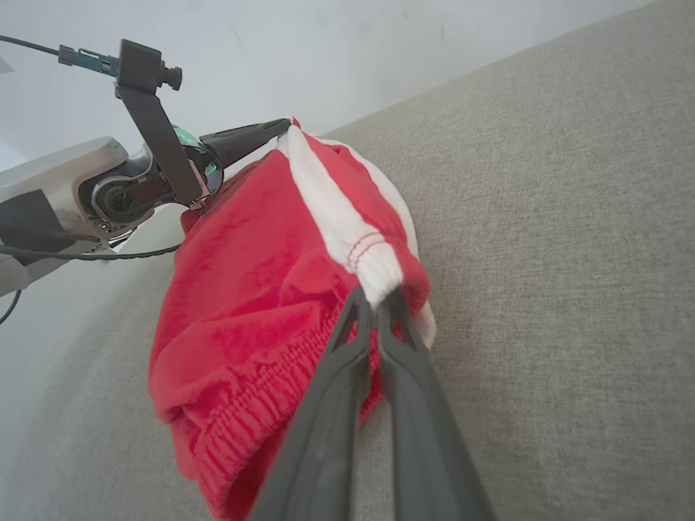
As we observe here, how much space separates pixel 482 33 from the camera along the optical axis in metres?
0.440

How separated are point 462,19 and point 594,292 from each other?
0.448m

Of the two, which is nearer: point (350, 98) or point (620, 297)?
point (620, 297)

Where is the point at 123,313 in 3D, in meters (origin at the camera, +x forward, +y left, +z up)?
(0.330, 0.195, -0.047)

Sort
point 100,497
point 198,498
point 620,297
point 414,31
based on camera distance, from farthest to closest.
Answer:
point 414,31, point 100,497, point 198,498, point 620,297

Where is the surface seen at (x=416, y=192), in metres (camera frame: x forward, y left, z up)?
(0.213, -0.042, 0.040)

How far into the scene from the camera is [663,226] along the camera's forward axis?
11.6 centimetres

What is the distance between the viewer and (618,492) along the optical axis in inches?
3.15

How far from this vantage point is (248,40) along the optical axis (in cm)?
56.9

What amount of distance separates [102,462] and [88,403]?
67 mm

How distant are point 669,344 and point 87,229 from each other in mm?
373

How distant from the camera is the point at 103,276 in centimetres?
44.3

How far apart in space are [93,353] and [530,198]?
1.150 feet

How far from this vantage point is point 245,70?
1.993 feet

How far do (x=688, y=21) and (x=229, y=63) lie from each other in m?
0.594

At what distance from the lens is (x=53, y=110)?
0.858 m

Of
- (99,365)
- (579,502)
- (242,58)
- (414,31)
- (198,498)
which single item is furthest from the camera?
(242,58)

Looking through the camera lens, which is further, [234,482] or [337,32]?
[337,32]

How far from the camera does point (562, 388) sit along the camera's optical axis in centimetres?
10.3

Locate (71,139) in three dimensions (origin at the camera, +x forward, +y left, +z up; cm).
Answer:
(90.1, 63.5, 27.9)

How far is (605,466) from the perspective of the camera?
3.35 inches

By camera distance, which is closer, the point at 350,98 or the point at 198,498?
the point at 198,498

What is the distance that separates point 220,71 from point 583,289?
66.6cm
